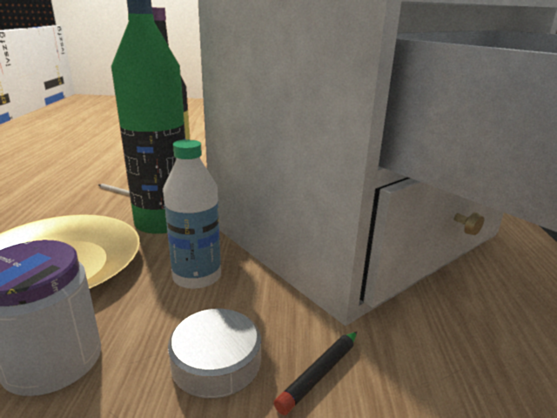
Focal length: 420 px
What's the camera depth reading for the can seen at (215, 353), in centimeters? Round it. Number only.
Answer:
36
What's the camera depth reading for the jar seen at (44, 318), in centimeters? Round it. Number only.
Answer:
33
What's the camera depth reading for the bottle seen at (192, 219), in centimeters? Round it. Number only.
Answer:
46
What's the camera depth reading for the spot at pixel (331, 161), in centimeters? Round it. Number only.
Answer:
40
